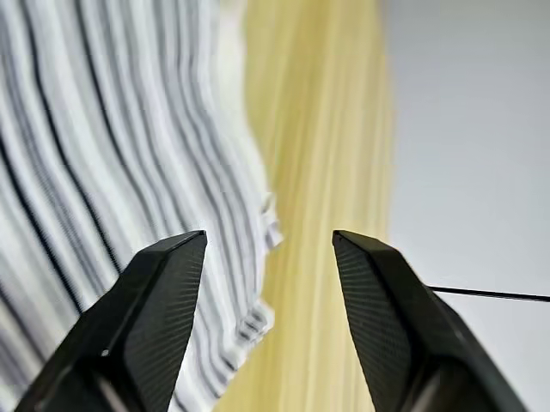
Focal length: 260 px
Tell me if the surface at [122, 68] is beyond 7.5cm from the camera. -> Yep
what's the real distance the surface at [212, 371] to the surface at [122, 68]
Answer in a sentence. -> From the surface at [212, 371] to the surface at [122, 68] it is 17.1cm.
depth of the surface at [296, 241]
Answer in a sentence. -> The distance between the lens and the surface at [296, 241] is 26.2cm.
